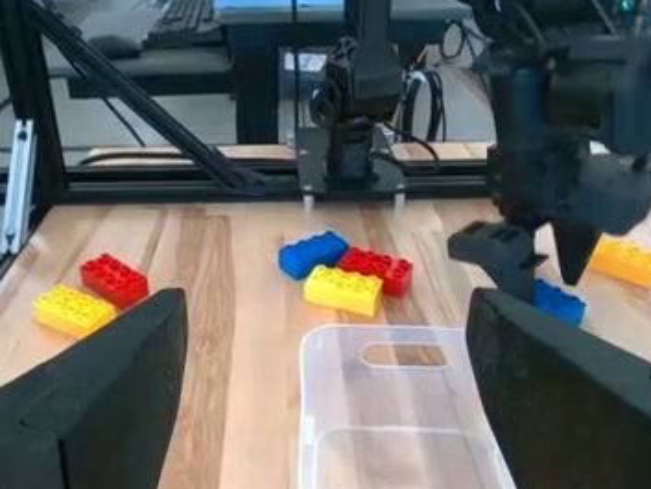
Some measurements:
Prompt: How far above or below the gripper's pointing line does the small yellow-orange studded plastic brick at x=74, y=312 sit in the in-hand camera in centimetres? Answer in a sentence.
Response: The gripper's vertical error to the small yellow-orange studded plastic brick at x=74, y=312, expressed in its own frame, is 20.2 centimeters down.

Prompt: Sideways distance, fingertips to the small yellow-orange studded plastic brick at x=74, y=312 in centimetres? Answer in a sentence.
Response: The left/right displacement of the small yellow-orange studded plastic brick at x=74, y=312 relative to the tool tip is 18.0 centimeters left.

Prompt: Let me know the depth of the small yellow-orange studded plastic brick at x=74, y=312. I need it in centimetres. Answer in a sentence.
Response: The small yellow-orange studded plastic brick at x=74, y=312 lies at roughly 50.3 centimeters from the camera.

